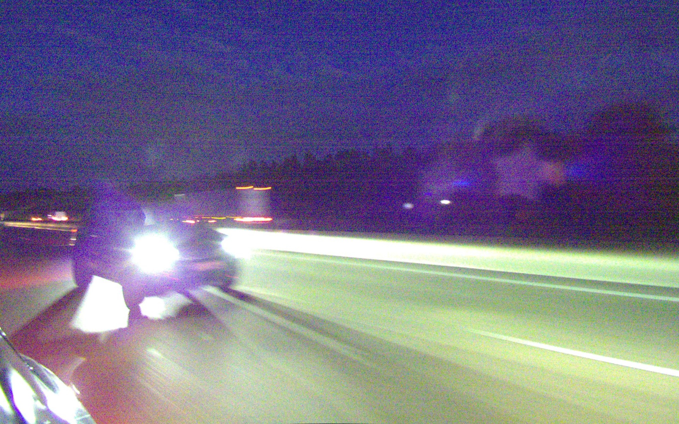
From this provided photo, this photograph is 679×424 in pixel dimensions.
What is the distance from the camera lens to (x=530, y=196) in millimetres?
32889

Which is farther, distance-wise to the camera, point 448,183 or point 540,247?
point 448,183

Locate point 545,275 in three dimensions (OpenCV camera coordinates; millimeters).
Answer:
(4714, 1400, 7867)

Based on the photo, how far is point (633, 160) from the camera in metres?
33.3

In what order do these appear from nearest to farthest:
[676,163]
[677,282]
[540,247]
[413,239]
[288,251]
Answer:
1. [677,282]
2. [540,247]
3. [413,239]
4. [288,251]
5. [676,163]

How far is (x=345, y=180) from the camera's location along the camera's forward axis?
4410 centimetres

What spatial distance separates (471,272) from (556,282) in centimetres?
175

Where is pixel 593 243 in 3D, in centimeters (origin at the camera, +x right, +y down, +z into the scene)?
(555, 67, 755)

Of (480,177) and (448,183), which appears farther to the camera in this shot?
(448,183)

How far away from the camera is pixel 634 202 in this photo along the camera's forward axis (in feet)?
98.6

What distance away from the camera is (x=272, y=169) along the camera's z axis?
68.5 metres

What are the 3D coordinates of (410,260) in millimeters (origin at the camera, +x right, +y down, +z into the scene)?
(2209, 1392, 10192)

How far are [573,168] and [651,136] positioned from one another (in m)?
12.5

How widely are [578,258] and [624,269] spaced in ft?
2.58

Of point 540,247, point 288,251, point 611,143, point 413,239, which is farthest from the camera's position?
point 611,143

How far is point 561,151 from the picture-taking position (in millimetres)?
37754

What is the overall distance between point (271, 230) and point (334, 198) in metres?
31.2

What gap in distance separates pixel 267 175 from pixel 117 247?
55.2 metres

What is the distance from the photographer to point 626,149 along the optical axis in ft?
104

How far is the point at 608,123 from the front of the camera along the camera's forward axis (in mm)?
39437

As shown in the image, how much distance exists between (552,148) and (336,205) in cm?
2530

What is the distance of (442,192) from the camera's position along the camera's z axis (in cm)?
3734

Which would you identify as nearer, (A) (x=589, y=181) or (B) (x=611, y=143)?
(A) (x=589, y=181)
